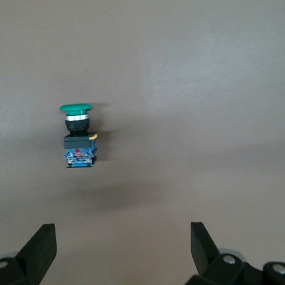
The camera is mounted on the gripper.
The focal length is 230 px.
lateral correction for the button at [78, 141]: 6 cm to the left
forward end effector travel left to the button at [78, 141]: 11 cm
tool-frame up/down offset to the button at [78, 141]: 5 cm up
